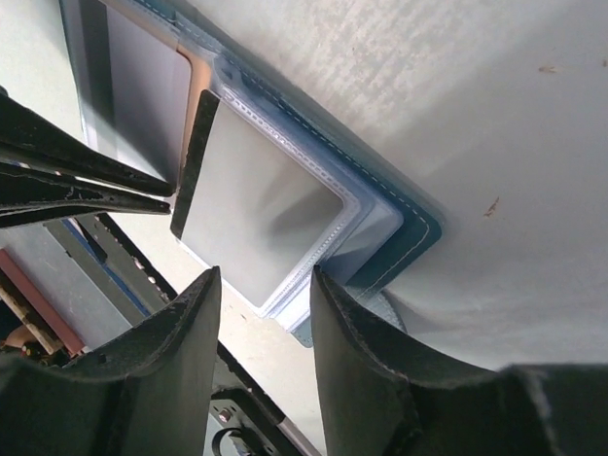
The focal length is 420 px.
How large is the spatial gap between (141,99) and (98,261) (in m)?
0.214

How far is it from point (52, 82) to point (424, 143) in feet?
0.642

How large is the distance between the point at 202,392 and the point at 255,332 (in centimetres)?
12.7

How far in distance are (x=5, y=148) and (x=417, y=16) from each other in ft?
0.417

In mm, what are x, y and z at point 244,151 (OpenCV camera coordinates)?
(-19, -24, 129)

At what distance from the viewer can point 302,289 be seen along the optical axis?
0.511 feet

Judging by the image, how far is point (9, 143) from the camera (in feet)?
0.409

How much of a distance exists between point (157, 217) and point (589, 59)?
0.194 meters

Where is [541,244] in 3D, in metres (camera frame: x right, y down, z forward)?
(0.055, 0.004, 0.102)

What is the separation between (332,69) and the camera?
0.107 metres

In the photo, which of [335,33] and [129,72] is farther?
[129,72]

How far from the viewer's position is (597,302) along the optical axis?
10.2 cm

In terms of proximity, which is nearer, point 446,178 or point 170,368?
point 170,368

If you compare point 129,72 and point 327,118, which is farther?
point 129,72

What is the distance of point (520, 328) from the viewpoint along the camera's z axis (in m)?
0.120

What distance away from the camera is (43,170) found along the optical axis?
0.142 metres

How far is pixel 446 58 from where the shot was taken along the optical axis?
0.297 feet

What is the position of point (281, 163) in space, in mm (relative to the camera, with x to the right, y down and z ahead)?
(-7, -19, 123)

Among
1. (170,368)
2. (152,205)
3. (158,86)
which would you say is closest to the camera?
(170,368)

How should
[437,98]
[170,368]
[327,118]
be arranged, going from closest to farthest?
[170,368], [437,98], [327,118]

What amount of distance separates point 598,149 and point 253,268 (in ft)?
0.384

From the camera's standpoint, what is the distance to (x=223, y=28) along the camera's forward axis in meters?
0.120

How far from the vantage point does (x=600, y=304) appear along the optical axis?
10.2 cm
